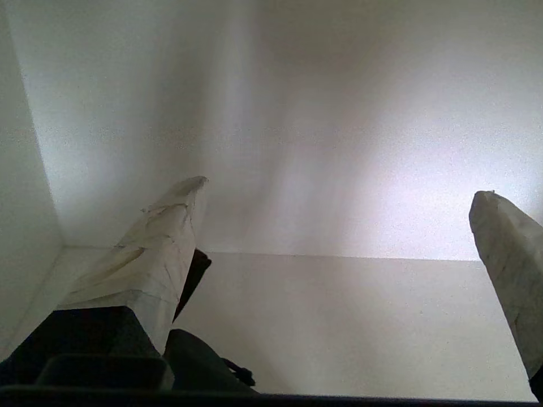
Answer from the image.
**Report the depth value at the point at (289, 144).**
Close to 41.7 cm.

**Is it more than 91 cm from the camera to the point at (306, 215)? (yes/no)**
No.

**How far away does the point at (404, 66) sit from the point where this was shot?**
About 37.3 cm.

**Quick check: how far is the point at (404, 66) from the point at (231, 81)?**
They're about 18.0 cm apart.

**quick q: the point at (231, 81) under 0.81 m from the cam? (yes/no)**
Yes.

